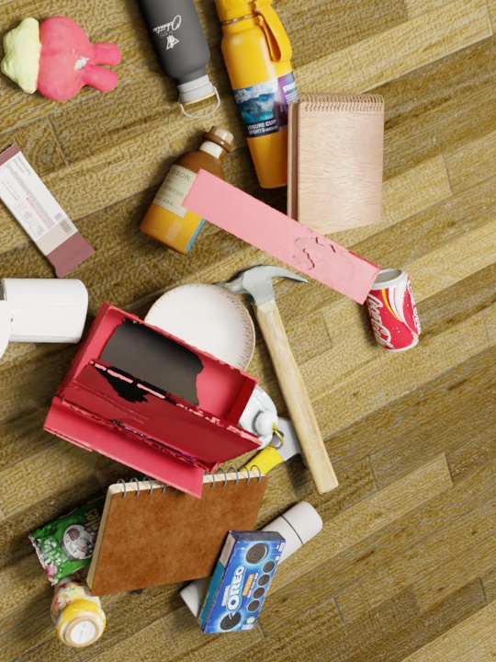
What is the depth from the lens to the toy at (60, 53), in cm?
94.7
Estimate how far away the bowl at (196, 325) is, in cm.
106.8
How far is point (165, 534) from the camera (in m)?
1.07
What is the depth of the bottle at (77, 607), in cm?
107.2
